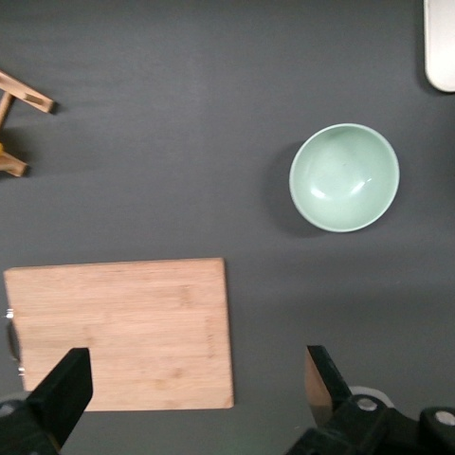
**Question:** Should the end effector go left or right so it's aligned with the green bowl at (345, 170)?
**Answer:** right

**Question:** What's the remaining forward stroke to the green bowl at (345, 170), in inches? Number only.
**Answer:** 13.8

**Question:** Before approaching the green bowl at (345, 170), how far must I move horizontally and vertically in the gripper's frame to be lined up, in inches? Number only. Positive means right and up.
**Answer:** 7.0, 4.6

